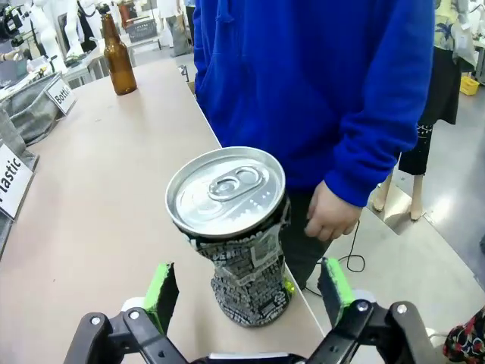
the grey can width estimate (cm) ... 4.0
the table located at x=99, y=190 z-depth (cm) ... 30.5
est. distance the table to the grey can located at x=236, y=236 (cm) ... 27.1
